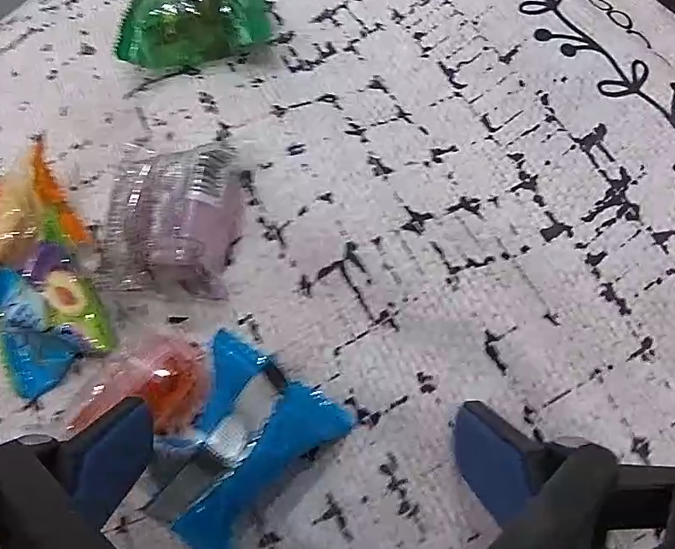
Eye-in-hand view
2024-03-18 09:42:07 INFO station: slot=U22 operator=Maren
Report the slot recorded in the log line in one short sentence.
The slot recorded is U22.
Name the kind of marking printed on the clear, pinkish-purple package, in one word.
Barcode
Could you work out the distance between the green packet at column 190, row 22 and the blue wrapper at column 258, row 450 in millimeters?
156 mm
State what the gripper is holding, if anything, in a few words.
Nothing, it's open
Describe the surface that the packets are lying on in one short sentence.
They are lying on a white fabric with black broken lines on it.
